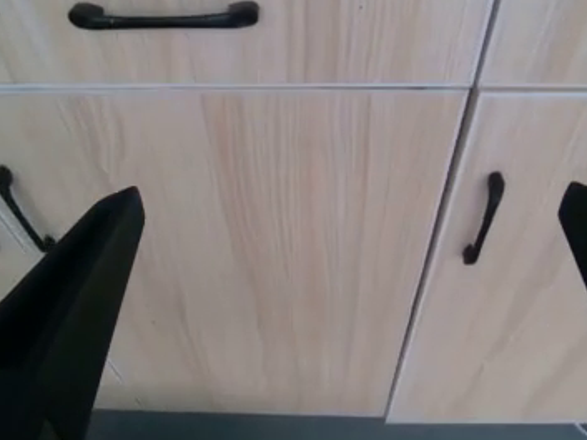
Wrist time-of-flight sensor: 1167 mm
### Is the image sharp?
No, the image looks a little soft and lacks fine detail.

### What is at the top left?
A black horizontal handle

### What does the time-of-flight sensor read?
1167 mm

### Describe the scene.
The camera faces a set of light wood-grain cabinet fronts with black handles. Dark gripper fingers show at the left and right edges, and a strip of dark grey runs along the bottom.

### Which is nearer in depth, the point at column 316, row 87 or the long handle at column 165, row 22?
From the camera's viewpoint, the closer of the point at column 316, row 87 and the long handle at column 165, row 22 is the long handle at column 165, row 22.

